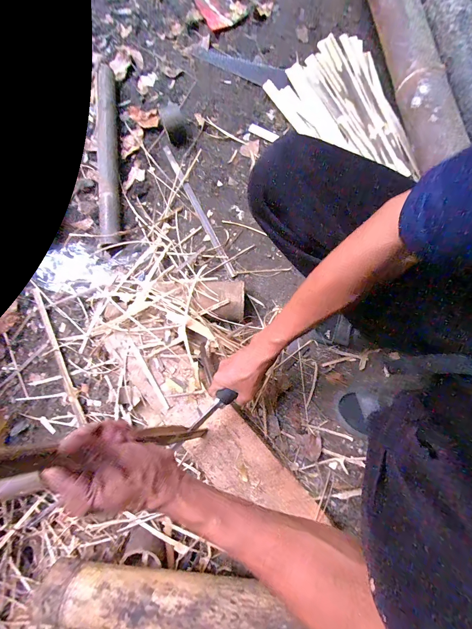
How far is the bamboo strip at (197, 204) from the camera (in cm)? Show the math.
Endpoints: (164, 146), (234, 277)
Real size ≈ 35.5 cm
Size in pixels = sqrt((234 - 164)^2 + (277 - 146)^2) = 149 px
Focal length ≈ 270 px
Distance = focal length * real size / size in pixels = 270 * 35.5 / 149 = 64.3 cm
